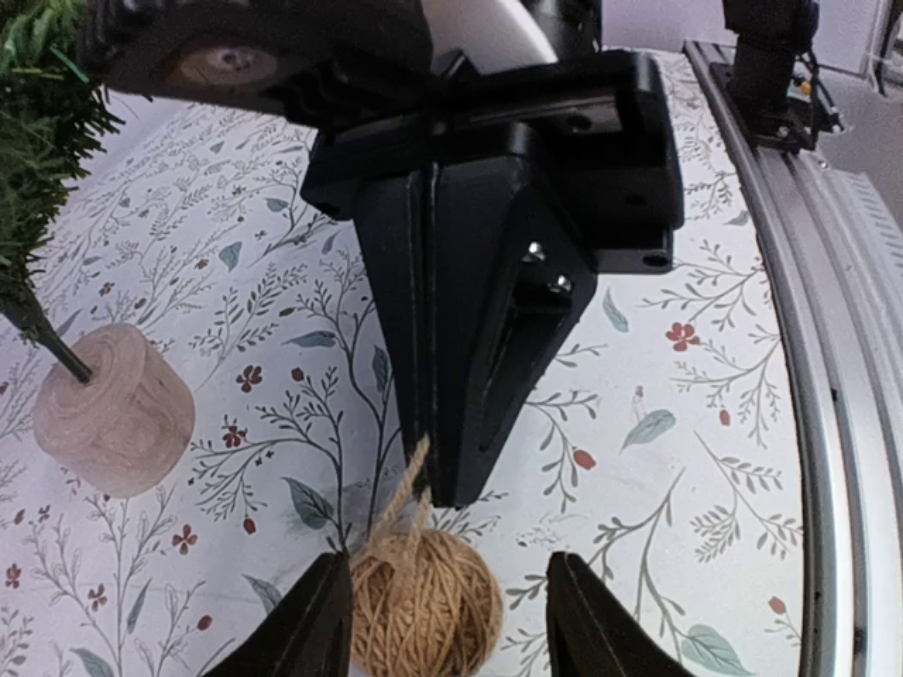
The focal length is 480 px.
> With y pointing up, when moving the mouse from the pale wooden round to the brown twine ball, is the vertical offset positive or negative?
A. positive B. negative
B.
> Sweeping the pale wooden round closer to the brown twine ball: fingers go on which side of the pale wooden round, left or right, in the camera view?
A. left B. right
A.
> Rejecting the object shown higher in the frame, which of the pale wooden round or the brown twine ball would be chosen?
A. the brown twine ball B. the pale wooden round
A.
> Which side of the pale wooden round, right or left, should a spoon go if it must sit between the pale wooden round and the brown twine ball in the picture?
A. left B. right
B.
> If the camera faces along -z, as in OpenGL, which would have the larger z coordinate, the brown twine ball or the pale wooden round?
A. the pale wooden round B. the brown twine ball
B.
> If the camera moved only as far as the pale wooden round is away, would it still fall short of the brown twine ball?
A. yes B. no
B.
